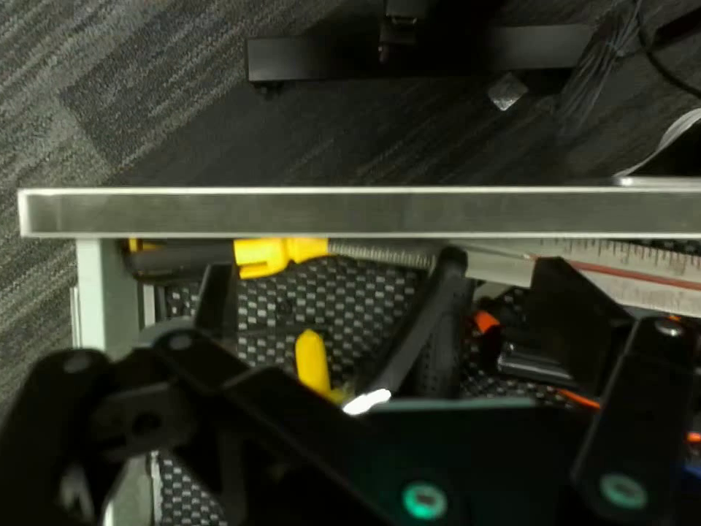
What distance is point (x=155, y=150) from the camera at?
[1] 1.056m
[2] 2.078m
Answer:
1
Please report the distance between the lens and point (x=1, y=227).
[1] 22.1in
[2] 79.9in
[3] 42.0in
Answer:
3
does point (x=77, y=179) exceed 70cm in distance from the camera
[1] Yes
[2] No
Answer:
1
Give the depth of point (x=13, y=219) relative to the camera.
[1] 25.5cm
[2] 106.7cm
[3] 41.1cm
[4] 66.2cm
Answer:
2
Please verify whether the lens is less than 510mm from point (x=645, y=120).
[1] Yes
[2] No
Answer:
2
